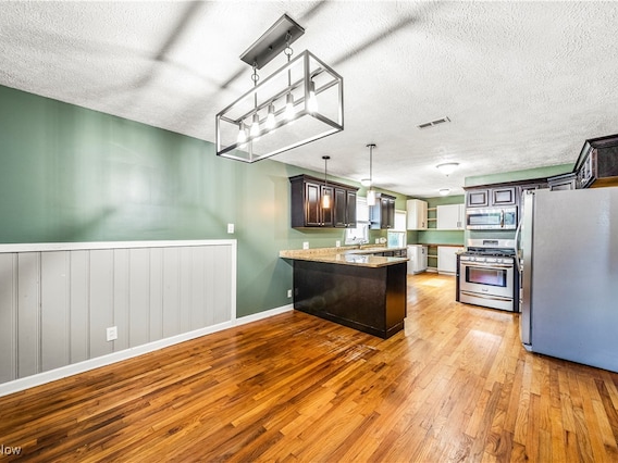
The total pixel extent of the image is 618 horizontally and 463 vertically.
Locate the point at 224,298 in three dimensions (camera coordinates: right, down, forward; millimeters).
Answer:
(-1152, 916, 3611)

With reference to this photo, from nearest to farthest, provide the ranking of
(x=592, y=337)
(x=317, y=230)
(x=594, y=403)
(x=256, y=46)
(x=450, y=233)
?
(x=256, y=46), (x=594, y=403), (x=592, y=337), (x=317, y=230), (x=450, y=233)

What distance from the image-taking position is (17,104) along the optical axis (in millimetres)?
2258

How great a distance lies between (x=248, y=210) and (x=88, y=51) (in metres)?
2.40

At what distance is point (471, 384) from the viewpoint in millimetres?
2300

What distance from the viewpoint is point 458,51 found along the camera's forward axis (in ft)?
5.72

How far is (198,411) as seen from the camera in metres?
1.96

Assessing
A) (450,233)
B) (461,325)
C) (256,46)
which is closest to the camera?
(256,46)

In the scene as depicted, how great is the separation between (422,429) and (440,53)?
2518 millimetres

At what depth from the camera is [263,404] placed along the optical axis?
2025mm

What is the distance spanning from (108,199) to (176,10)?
2.03 metres

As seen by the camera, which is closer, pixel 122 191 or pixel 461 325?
pixel 122 191

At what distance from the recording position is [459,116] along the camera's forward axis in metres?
2.74

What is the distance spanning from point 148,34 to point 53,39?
637 millimetres

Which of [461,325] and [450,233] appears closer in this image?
[461,325]

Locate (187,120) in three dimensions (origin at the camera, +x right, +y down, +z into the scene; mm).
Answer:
(-1305, -1199, 2844)

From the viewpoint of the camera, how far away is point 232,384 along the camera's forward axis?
230 centimetres

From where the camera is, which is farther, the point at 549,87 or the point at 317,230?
the point at 317,230

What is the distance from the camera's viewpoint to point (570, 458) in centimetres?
154

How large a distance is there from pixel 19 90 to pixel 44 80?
367 mm

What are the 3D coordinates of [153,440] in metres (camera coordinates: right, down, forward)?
(-0.99, 1.34, 1.69)

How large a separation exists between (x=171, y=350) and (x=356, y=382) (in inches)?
81.4

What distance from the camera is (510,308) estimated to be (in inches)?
172
